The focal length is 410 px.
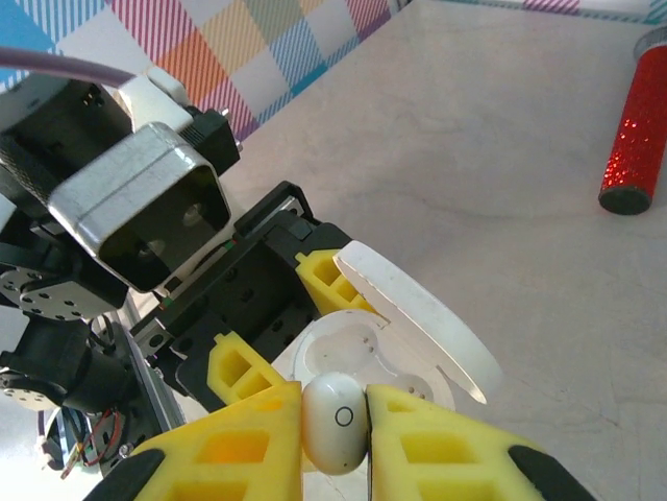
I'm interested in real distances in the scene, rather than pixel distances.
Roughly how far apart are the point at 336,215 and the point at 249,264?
348 millimetres

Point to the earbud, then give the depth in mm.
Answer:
(336, 423), 81 mm

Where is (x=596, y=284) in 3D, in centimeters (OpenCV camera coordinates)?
(22.7, 2.7, 34.4)

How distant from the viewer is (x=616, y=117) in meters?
0.43

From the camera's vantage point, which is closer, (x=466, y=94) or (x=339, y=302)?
(x=339, y=302)

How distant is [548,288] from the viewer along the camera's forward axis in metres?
0.36

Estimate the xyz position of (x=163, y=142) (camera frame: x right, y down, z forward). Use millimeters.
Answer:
(-48, -31, 117)

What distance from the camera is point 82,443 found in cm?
44.3

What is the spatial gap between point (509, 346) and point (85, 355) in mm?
411

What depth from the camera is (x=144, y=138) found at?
0.12 m

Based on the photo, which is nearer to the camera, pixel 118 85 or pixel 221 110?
pixel 118 85

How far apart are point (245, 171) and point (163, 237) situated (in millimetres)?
541

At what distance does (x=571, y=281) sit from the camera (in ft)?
1.16

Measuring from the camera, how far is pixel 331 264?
0.528ft

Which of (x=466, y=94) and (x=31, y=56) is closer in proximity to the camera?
(x=31, y=56)

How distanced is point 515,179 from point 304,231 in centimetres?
34.9

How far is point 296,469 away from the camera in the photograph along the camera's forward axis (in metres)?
0.07

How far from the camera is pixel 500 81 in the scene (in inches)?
21.00
